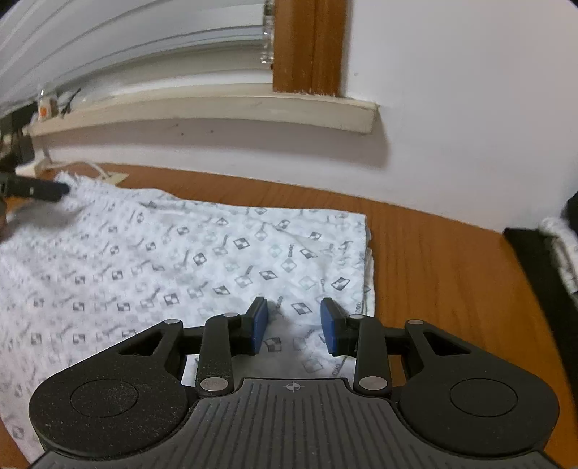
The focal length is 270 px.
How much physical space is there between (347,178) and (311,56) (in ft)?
0.503

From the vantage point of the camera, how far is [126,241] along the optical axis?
0.682ft

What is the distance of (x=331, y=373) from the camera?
0.387ft

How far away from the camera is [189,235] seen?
0.214m

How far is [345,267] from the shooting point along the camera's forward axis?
17.3 cm

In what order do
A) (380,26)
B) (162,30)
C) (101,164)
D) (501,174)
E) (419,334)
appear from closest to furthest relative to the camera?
(419,334)
(380,26)
(501,174)
(162,30)
(101,164)

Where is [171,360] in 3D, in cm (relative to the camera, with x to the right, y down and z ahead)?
(-3.7, 3.5, 7.0)

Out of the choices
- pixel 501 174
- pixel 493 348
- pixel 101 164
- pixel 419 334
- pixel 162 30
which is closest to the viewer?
pixel 419 334

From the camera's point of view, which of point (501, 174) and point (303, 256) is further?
point (501, 174)

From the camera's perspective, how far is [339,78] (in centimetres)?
24.0

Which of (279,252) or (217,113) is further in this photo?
(217,113)

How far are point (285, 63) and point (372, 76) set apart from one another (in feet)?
0.314

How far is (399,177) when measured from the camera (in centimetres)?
30.1

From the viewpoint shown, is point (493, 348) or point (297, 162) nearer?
point (493, 348)

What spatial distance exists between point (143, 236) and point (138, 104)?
0.670ft

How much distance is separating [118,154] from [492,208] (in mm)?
588

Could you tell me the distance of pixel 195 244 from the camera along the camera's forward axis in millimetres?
207

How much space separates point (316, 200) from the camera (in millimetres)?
293

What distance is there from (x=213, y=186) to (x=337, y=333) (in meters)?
0.260

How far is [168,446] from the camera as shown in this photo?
0.112 feet

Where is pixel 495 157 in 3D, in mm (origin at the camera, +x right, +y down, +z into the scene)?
(242, -106, 246)

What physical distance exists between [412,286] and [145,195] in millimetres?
281

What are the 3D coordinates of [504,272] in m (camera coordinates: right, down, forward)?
(0.214, 0.028, 0.213)
